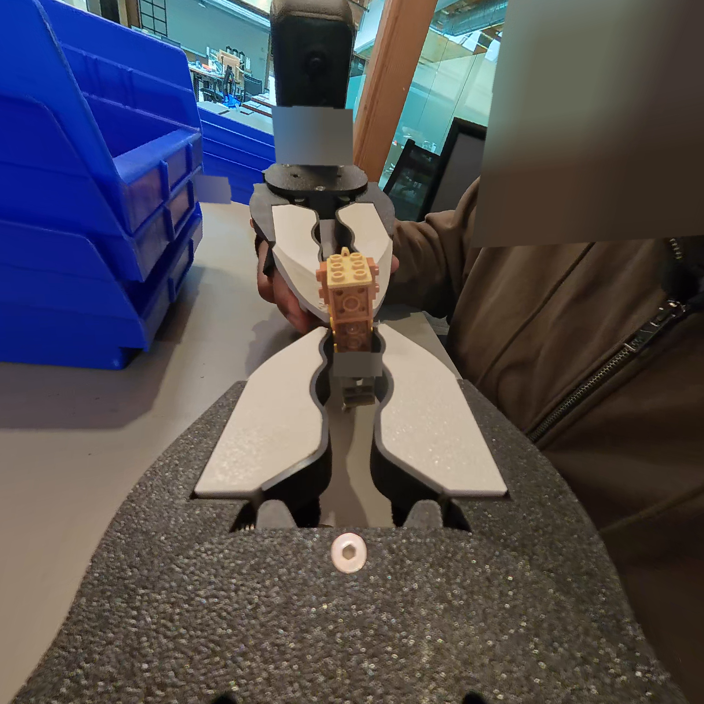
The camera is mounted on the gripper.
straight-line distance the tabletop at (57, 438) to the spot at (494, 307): 350 millimeters
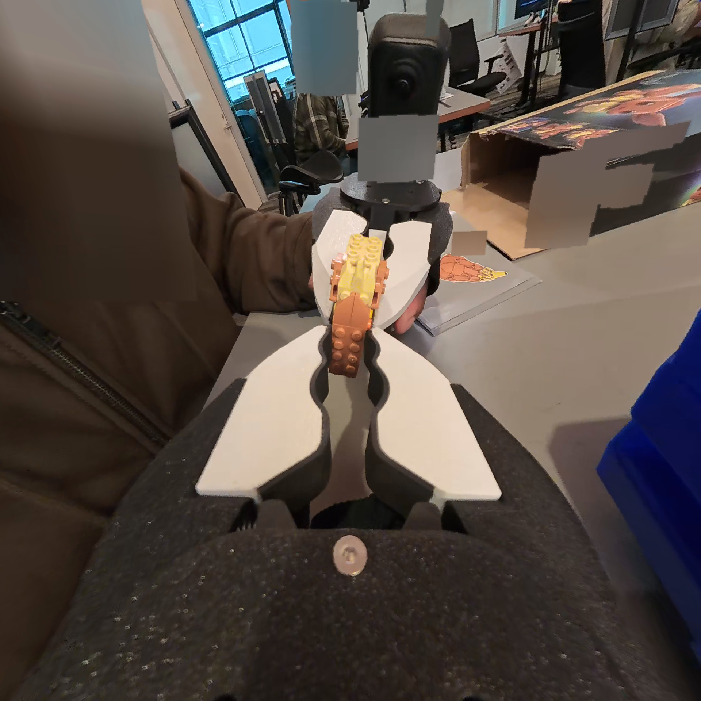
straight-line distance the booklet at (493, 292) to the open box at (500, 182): 305 millimeters
